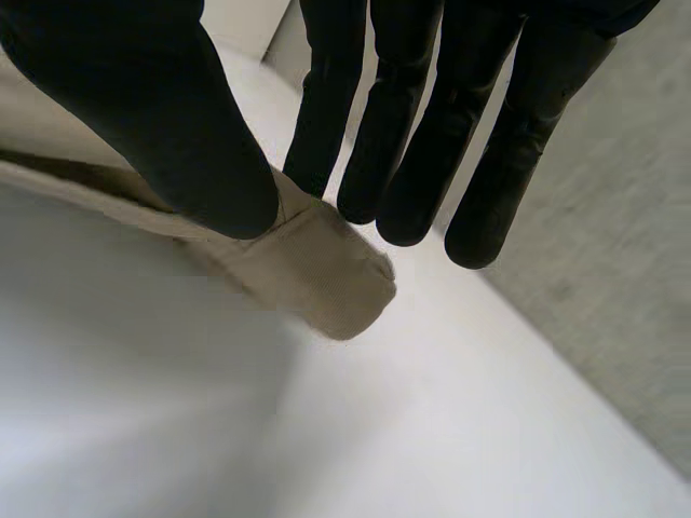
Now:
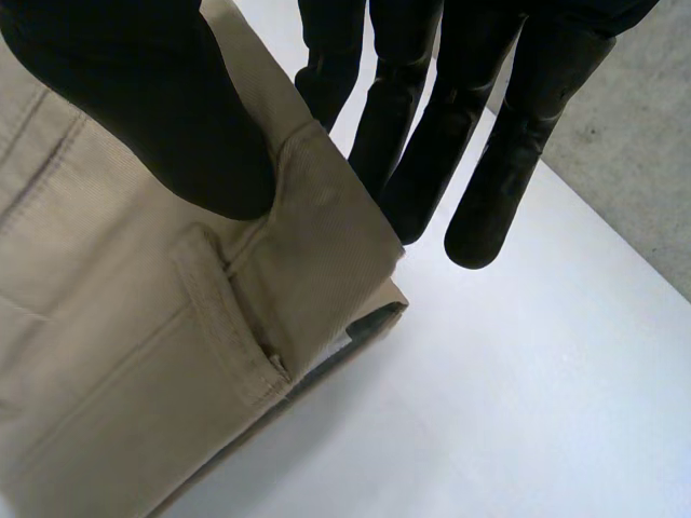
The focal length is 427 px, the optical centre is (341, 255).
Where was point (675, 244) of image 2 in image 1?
[660, 413]
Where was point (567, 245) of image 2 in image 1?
[554, 416]
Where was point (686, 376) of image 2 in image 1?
out of view
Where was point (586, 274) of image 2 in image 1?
[578, 454]
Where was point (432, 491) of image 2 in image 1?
out of view
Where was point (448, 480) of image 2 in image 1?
out of view
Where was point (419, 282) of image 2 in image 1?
[402, 488]
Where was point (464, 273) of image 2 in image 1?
[452, 469]
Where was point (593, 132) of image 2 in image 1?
[566, 290]
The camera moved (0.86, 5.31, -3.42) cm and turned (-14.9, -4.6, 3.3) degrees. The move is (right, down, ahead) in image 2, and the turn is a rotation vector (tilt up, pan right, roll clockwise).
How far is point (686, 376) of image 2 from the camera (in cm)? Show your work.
Match in image 1: out of view, so can't triangulate
Estimated depth ~ 45.7 cm
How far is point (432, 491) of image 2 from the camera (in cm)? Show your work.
Match in image 1: out of view, so can't triangulate
Estimated depth ~ 23.8 cm
